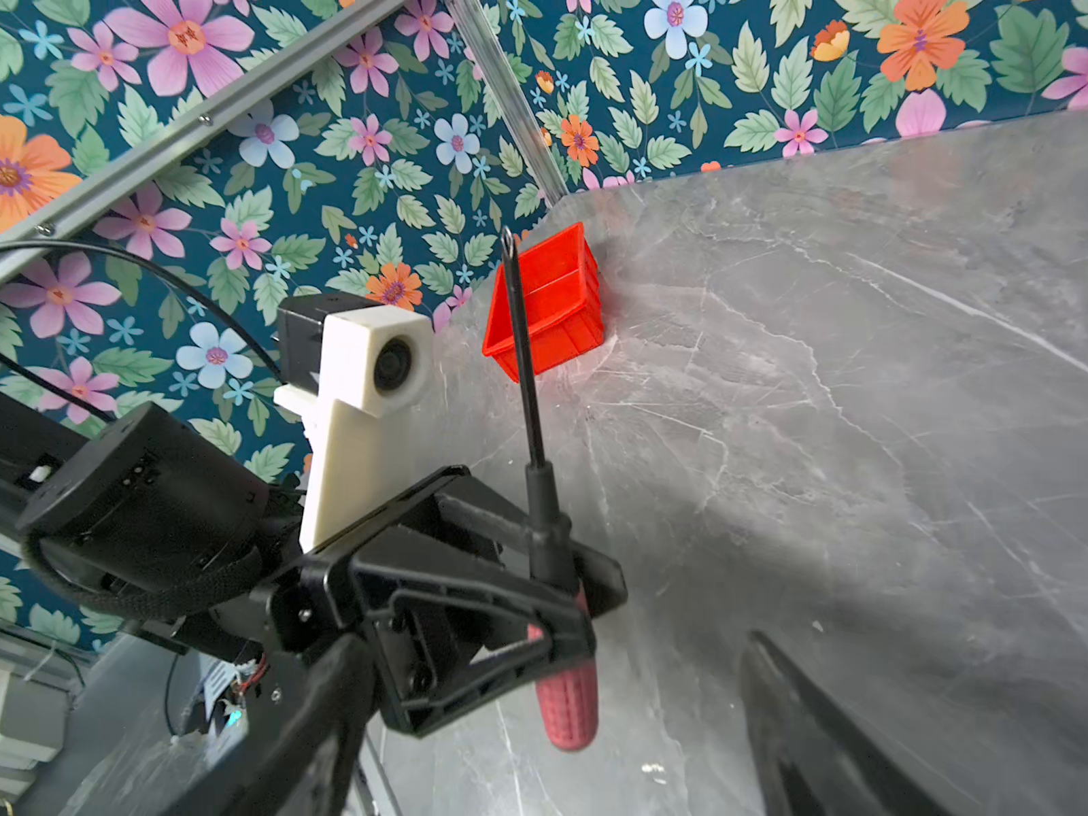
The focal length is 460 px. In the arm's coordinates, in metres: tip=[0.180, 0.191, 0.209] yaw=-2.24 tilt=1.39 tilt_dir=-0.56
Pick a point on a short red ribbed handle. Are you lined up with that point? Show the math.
Short red ribbed handle: pixel (566, 692)
Where the gripper would land if lowered vertically: below the picture
Offset right in the picture ≈ -0.019 m
Offset up in the picture ≈ 0.012 m
Picture right, in the arm's axes = (cos(yaw), sin(yaw)) = (cos(-2.24), sin(-2.24)) = (-0.620, -0.784)
Picture up, in the arm's axes = (-sin(yaw), cos(yaw)) = (0.784, -0.620)
Move = offset right * picture right + offset up * picture up = -0.019 * (-0.620, -0.784) + 0.012 * (0.784, -0.620) = (0.021, 0.007) m
Target = tip + move = (0.180, 0.191) + (0.021, 0.007) = (0.201, 0.198) m
Distance to move = sqrt(0.021^2 + 0.007^2) = 0.022 m
Lined up (within 0.02 m)? 0.022 >= 0.02, so no
